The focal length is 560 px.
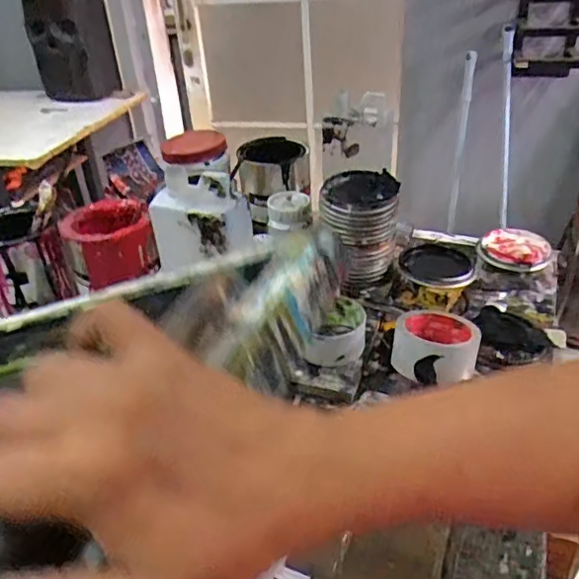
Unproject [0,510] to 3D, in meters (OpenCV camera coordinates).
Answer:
(-0.095, 0.073, 0.185)

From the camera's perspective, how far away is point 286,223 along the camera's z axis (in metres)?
0.780

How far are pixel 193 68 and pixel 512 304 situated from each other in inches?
71.91

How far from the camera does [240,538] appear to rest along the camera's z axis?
0.665 ft

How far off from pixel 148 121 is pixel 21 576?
6.897ft

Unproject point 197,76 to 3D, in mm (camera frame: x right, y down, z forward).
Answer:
(-368, -847, 2242)

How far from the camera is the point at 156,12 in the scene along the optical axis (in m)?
2.023

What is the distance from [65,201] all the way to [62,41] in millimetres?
534

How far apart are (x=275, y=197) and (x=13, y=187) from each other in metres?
1.266

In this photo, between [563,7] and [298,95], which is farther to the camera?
[298,95]

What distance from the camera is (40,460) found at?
0.625ft

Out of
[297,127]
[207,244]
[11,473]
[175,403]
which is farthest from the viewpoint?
[297,127]

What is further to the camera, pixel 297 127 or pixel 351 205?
pixel 297 127

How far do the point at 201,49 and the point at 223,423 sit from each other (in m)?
2.198

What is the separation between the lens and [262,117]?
2.356 meters

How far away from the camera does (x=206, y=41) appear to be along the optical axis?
215.2 cm

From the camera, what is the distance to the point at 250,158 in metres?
0.828

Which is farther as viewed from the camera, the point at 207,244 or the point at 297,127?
the point at 297,127

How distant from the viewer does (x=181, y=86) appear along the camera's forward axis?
7.313 ft

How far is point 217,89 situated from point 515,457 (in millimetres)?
2243

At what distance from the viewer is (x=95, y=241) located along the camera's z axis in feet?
2.132

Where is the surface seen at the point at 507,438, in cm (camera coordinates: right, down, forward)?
(10.7, 7.3, 27.8)

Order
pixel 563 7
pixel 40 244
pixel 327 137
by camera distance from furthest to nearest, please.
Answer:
pixel 563 7, pixel 327 137, pixel 40 244
